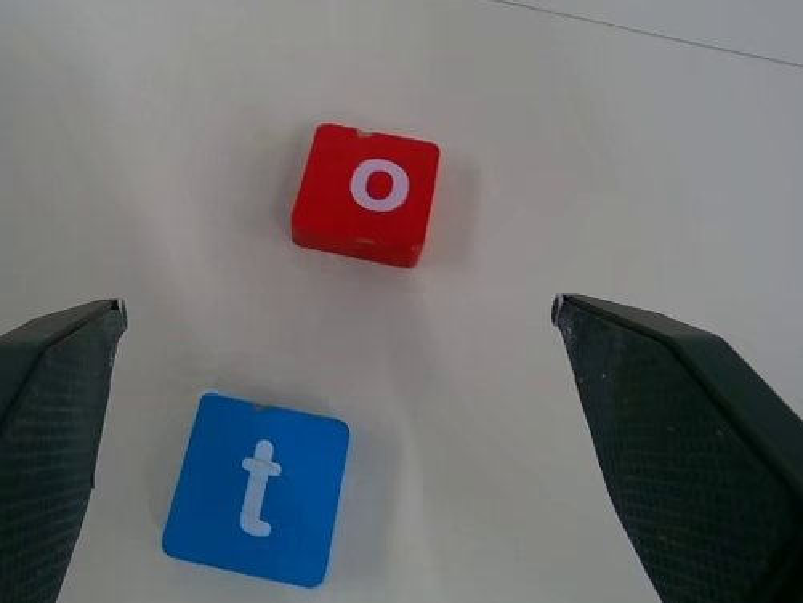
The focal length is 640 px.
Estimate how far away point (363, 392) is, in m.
0.15
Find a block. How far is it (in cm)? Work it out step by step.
Pixel: (254, 507)
Endpoints: (241, 571), (276, 408)
Apparent size = √((276 - 241)² + (571 - 408)²) = 167 px
Actual size ≈ 3.3 cm
Distance from the camera = focal length · actual size / apparent size = 640 · 3.3 / 167 = 12.6 cm
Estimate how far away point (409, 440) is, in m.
0.15
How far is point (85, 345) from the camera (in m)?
0.09
